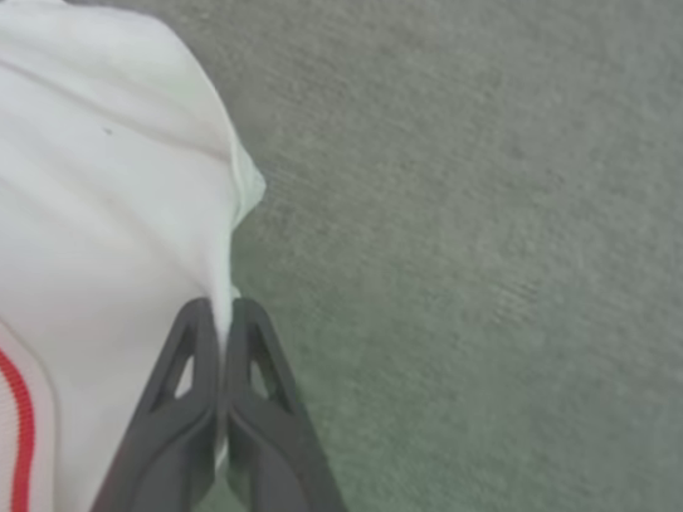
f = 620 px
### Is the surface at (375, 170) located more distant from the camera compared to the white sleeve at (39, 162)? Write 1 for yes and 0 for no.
1

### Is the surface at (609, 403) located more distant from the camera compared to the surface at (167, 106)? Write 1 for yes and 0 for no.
1

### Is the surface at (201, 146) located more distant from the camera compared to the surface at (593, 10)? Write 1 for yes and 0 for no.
0

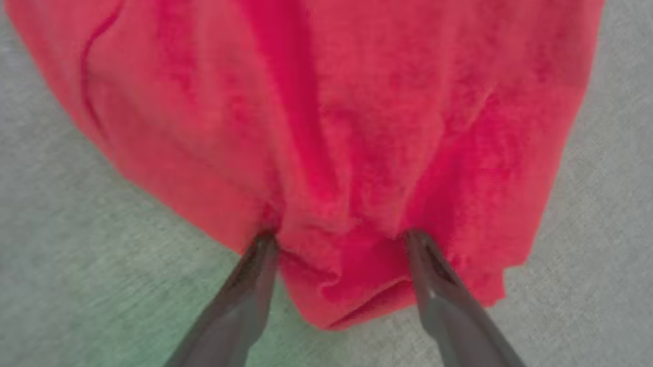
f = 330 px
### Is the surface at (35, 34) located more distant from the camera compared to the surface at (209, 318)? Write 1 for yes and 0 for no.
1

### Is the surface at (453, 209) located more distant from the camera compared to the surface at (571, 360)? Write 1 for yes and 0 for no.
0

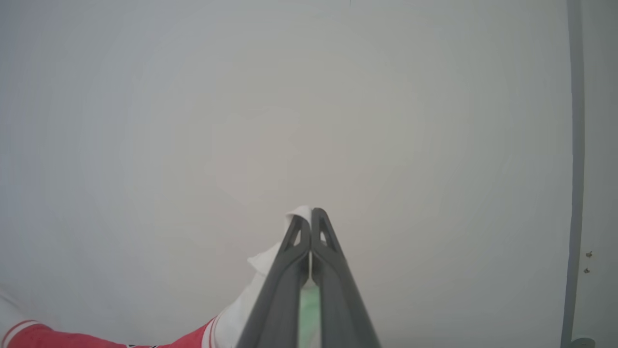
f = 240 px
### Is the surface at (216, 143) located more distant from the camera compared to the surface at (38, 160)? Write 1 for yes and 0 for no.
0

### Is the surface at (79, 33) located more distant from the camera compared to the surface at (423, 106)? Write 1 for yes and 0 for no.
1

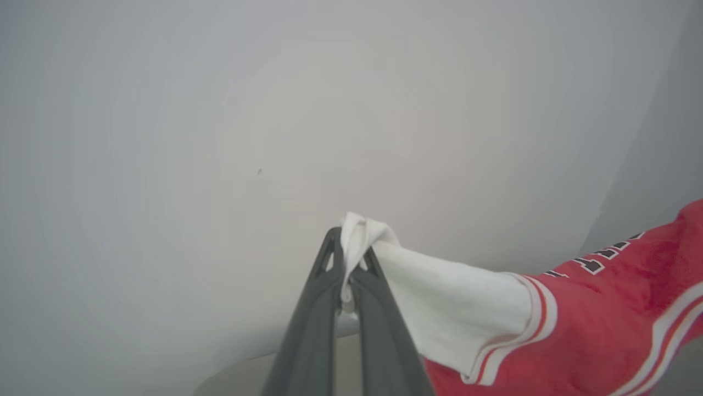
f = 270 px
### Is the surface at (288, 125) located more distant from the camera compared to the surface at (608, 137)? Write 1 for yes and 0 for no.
0

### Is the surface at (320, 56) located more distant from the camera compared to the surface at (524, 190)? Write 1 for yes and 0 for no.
0

